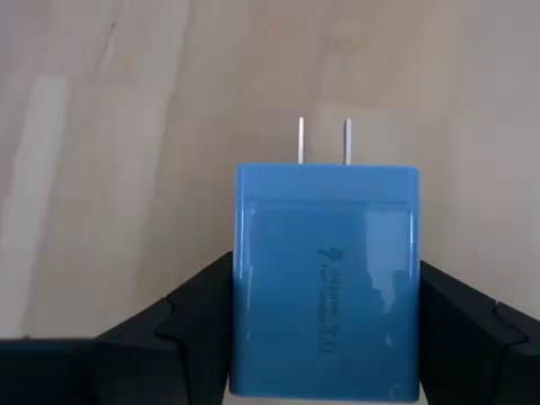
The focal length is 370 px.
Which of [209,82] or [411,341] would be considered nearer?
[411,341]

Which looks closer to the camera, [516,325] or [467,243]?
[516,325]

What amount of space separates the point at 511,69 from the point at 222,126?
10.2 centimetres

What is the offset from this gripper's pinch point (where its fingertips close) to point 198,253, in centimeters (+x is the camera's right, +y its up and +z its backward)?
(-3.7, 0.4, -0.8)

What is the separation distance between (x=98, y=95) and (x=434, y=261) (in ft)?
0.407

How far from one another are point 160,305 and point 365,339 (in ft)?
0.152

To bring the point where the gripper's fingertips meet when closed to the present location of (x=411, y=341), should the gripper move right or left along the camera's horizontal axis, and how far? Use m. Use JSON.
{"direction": "right", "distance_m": 0.018}

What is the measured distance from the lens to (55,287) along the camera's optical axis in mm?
117

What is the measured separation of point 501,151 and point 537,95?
0.024m

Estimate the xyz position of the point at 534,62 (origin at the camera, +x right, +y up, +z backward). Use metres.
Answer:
(0.093, 0.049, -0.123)

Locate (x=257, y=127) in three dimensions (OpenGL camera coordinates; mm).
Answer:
(-4, 25, -122)

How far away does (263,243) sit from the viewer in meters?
0.087

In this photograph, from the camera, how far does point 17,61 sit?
0.411 feet

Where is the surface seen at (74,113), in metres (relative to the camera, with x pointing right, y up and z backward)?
(-0.065, 0.030, -0.123)

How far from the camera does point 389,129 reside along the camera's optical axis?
0.121 metres

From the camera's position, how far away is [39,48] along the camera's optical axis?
0.412 ft

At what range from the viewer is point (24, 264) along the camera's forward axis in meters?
0.118

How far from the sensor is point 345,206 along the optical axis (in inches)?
3.39

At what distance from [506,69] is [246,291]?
11.6 cm

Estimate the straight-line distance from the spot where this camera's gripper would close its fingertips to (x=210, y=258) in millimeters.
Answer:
34

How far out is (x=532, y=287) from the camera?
4.50 inches

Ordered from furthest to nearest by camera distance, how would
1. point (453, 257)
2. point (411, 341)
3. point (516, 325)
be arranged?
point (453, 257), point (411, 341), point (516, 325)

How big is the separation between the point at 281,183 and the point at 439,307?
0.146 ft

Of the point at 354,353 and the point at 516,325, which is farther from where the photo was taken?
the point at 354,353

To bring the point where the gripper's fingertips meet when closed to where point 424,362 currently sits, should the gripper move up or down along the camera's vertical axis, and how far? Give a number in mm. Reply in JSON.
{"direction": "down", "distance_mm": 17}

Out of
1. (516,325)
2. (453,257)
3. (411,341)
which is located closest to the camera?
(516,325)

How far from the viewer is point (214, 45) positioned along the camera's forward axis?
125 mm
